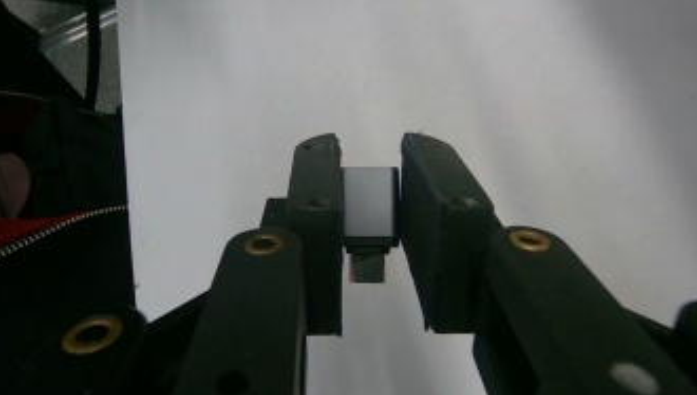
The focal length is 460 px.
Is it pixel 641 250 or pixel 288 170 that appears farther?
pixel 288 170

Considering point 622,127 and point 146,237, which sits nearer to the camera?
point 622,127

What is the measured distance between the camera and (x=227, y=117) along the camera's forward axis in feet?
0.746

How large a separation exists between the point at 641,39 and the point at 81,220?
10.70 inches

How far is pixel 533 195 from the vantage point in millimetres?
177

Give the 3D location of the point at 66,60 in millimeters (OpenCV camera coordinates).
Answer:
(-762, -371, 1203)

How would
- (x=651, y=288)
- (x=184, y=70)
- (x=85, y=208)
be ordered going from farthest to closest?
(x=85, y=208), (x=184, y=70), (x=651, y=288)

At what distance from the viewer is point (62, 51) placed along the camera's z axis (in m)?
1.216

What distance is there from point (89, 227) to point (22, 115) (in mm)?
209

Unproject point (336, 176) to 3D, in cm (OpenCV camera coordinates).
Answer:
(-0.2, -0.4, 9.0)

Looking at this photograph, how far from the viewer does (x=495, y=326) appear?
2.94 inches

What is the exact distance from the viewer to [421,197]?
0.088m

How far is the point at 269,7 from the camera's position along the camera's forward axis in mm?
243

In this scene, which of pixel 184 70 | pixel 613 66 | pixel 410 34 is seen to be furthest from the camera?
pixel 184 70

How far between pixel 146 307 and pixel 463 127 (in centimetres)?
16.0

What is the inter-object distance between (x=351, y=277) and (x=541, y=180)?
11.4 centimetres

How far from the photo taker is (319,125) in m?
0.212

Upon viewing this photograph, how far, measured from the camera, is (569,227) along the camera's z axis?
171 mm

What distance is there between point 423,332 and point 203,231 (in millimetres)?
107

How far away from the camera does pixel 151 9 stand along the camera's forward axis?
0.265 metres

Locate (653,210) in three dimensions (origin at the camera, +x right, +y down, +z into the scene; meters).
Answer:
(0.108, 0.004, 0.165)

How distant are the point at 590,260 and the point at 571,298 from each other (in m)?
0.118

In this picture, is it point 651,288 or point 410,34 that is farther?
point 410,34
